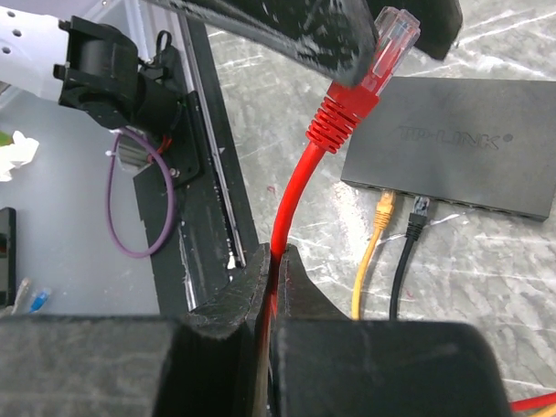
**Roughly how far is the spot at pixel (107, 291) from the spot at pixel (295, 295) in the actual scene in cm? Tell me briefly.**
Looks like 46.5cm.

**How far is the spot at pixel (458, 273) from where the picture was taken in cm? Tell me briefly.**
Maybe 28.5cm.

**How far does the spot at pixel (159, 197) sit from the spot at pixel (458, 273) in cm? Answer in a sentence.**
It comes to 35.0cm.

